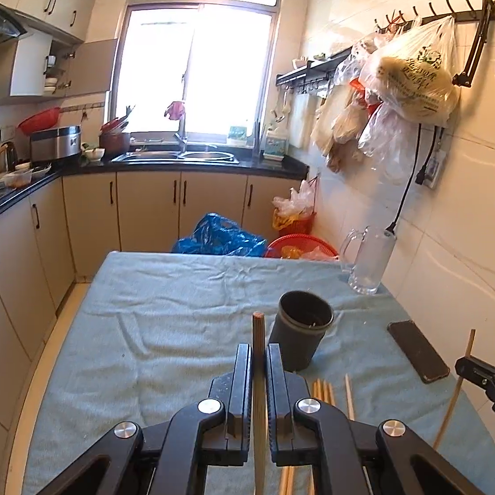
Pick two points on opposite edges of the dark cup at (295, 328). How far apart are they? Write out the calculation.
True span ≈ 7.1 cm
Endpoints: (275, 318), (319, 342)
Span in pixels = √((319 − 275)² + (342 − 318)²) = 50 px
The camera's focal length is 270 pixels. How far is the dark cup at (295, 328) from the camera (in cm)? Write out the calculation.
Distance from the camera = focal length × true span / span in pixels = 270 × 7.1 / 50 = 38.3 cm
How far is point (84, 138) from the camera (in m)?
1.480
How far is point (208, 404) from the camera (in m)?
0.079
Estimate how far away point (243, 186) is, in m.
1.465
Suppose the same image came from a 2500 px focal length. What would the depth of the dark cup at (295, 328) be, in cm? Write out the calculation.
Distance from the camera = focal length × true span / span in pixels = 2500 × 7.1 / 50 = 355.0 cm
